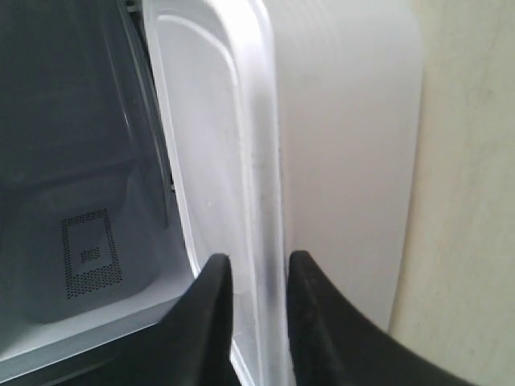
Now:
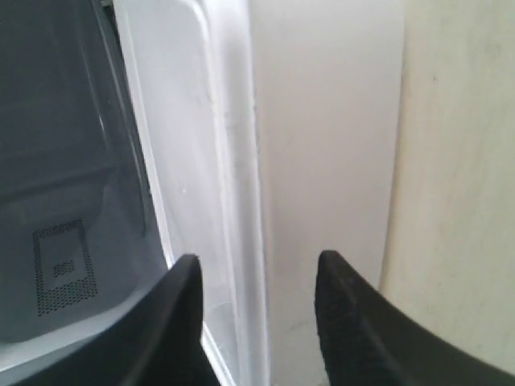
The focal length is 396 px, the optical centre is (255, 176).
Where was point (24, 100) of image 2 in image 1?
[55, 95]
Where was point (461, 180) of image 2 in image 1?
[458, 206]
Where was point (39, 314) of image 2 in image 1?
[68, 298]
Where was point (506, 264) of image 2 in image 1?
[494, 282]
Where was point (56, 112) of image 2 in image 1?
[85, 107]
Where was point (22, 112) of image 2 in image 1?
[53, 107]
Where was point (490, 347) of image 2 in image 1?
[478, 352]
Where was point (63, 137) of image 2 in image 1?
[90, 130]
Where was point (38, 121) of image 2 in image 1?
[67, 115]
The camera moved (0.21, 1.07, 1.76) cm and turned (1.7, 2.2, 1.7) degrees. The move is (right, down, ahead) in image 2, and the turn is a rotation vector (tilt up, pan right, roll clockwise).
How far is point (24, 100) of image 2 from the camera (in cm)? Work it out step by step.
Same point in image 1: (55, 95)
Lens distortion: small
With the camera's turn undone = (55, 95) rotated by (-1.7, -2.2, -1.7) degrees = (34, 112)
Parallax in y = 112 − 100 = 12 px
Pixels from centre = 112 − 176 = -64 px
Depth = (focal length × move down − pixels from centre × move ahead) / parallax = (396 × 1.07 − (-64) × 1.76) / 12 = (423.72 − (-112.64)) / 12 = 536.36 / 12 = 44.7 cm
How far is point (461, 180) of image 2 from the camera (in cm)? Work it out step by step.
Same point in image 1: (458, 206)
Lens distortion: small
With the camera's turn undone = (458, 206) rotated by (-1.7, -2.2, -1.7) degrees = (441, 211)
Parallax in y = 211 − 180 = 31 px
Pixels from centre = 211 − 176 = 35 px
Depth = (focal length × move down − pixels from centre × move ahead) / parallax = (396 × 1.07 − 35 × 1.76) / 31 = (423.72 − 61.6) / 31 = 362.12 / 31 = 11.7 cm
